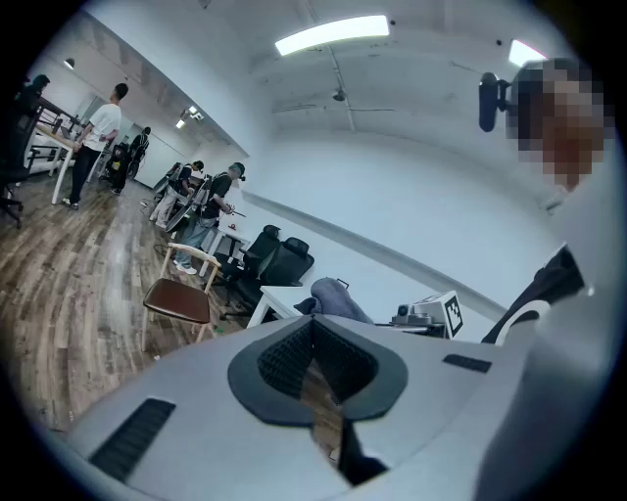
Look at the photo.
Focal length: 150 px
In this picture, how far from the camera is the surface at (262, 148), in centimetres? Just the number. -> 254.3
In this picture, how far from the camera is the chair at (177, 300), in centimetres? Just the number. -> 67.4
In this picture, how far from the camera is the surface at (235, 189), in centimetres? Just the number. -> 278.0
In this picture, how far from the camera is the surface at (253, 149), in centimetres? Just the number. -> 242.8
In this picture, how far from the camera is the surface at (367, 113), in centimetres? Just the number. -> 153.4
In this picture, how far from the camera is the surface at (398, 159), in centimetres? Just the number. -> 154.5
